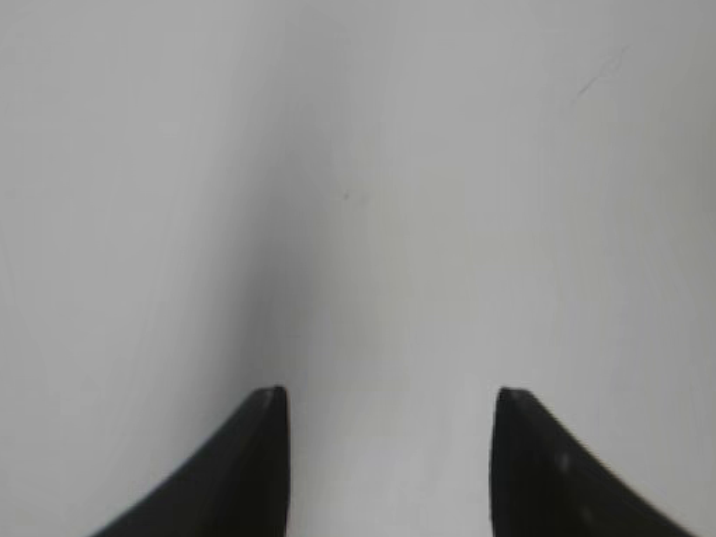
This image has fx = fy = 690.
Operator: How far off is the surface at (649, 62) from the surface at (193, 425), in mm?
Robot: 300mm.
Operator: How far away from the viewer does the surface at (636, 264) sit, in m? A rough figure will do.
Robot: 0.34m.
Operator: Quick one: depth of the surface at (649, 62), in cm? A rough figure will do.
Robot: 36cm.
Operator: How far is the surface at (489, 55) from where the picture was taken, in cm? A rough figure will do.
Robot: 37cm.
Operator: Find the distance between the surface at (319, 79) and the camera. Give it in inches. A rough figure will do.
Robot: 15in.
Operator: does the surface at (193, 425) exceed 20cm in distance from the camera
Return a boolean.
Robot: True
